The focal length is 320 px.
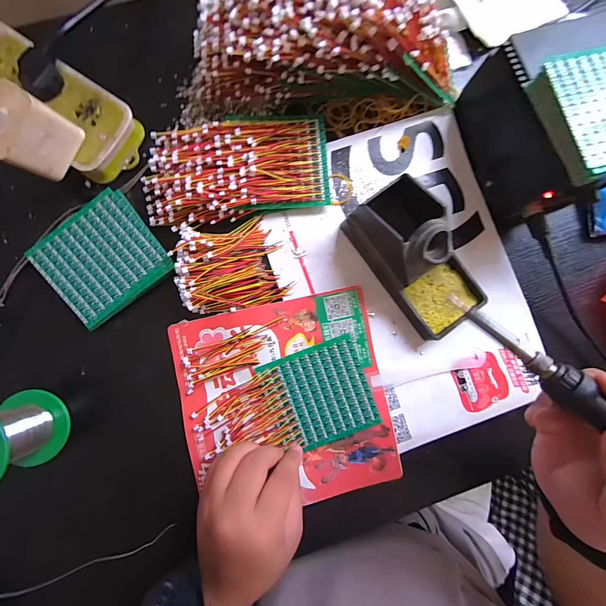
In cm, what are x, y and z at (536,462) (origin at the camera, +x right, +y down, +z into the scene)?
(17.3, 11.9, 23.4)

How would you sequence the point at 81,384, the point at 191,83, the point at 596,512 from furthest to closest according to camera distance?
the point at 81,384, the point at 191,83, the point at 596,512

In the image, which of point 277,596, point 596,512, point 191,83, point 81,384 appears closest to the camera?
point 596,512

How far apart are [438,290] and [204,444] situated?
274mm

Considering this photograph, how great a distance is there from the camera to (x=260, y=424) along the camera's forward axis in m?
0.308

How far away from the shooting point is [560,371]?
17.5cm

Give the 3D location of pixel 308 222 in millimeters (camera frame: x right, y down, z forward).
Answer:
(6, -84, 330)

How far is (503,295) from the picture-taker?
1.124 ft

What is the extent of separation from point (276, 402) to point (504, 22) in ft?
1.544

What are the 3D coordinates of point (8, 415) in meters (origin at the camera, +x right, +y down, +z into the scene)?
(-0.253, 0.097, 0.271)

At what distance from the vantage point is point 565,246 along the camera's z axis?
1.151 feet

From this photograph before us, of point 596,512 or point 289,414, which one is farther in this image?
point 289,414

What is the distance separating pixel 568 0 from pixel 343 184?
0.339 m

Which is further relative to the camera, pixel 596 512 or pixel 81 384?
pixel 81 384

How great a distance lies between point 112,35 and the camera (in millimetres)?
322

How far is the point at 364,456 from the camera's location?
0.315 meters

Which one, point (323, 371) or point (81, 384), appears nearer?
point (323, 371)

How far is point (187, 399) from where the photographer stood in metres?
0.308

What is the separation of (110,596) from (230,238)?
14.75 inches

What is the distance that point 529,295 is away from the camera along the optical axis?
0.344 meters

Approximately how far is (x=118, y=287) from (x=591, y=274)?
1.622 ft

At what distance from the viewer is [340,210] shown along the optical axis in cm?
33.2

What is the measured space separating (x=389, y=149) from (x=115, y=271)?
1.002ft
